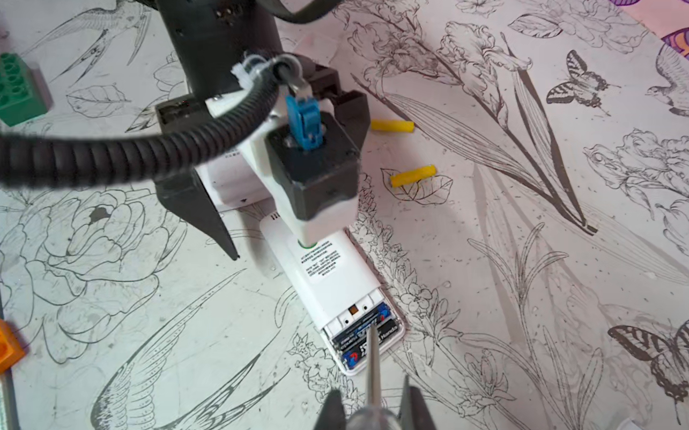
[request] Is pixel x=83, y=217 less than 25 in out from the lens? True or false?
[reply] true
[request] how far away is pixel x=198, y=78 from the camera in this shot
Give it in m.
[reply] 0.200
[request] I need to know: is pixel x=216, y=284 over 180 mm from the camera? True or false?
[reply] true
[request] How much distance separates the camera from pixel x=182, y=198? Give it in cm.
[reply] 21.0
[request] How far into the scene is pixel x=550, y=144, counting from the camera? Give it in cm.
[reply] 34.4
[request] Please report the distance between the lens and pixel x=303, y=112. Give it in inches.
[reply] 5.9
